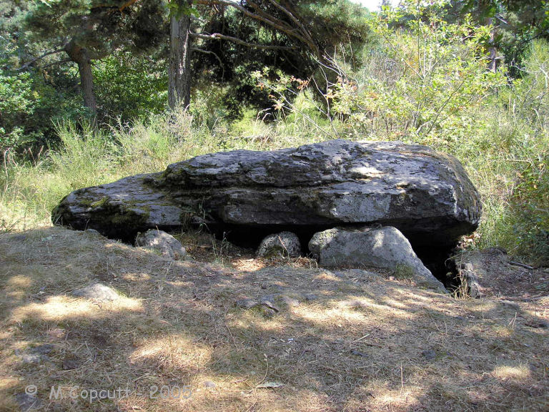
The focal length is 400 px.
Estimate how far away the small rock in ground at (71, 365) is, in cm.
190.0
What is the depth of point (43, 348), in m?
1.975
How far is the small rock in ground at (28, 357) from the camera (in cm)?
190.0
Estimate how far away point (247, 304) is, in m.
2.676
